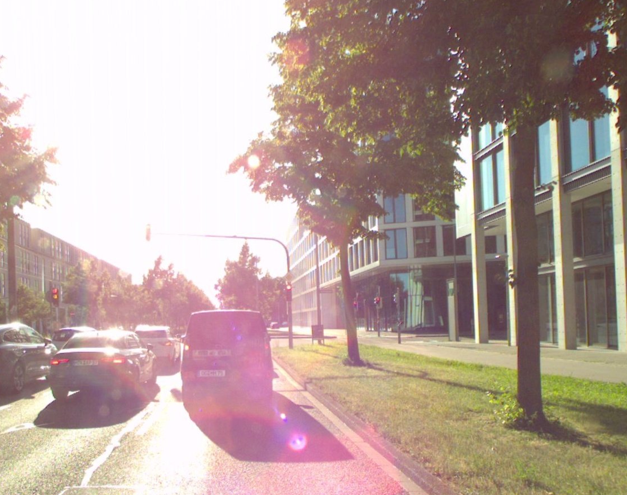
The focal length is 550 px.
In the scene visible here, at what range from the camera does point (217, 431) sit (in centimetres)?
731

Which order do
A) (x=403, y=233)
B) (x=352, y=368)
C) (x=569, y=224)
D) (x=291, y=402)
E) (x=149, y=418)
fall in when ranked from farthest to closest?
(x=403, y=233) > (x=569, y=224) > (x=352, y=368) > (x=291, y=402) > (x=149, y=418)

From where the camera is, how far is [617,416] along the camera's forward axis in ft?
26.4

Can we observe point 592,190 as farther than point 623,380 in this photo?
Yes

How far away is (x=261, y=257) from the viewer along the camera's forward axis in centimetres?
7150

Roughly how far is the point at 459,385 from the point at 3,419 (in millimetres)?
8779

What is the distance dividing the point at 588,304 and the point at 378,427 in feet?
76.2

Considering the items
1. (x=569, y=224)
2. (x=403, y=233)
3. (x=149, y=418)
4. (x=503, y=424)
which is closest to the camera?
(x=503, y=424)

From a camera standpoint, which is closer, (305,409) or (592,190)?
(305,409)

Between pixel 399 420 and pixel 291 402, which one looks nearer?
pixel 399 420

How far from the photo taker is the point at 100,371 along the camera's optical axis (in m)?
9.85

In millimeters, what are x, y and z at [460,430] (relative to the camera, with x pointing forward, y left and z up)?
(6798, -1730, -2211)

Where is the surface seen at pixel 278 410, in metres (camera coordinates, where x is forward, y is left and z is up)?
(9.21, 0.64, -2.77)

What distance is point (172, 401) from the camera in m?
10.0

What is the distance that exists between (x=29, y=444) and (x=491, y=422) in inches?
243

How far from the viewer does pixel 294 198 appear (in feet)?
51.1

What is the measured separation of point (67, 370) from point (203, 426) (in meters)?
3.85

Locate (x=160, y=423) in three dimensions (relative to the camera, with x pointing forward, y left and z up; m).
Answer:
(7.87, 2.35, -2.64)

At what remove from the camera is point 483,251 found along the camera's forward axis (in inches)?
2133

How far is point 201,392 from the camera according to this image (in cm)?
1010

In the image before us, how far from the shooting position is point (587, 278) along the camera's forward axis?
90.2ft

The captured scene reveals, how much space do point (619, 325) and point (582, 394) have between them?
44.0 ft

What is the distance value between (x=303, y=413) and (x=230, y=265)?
6281 cm
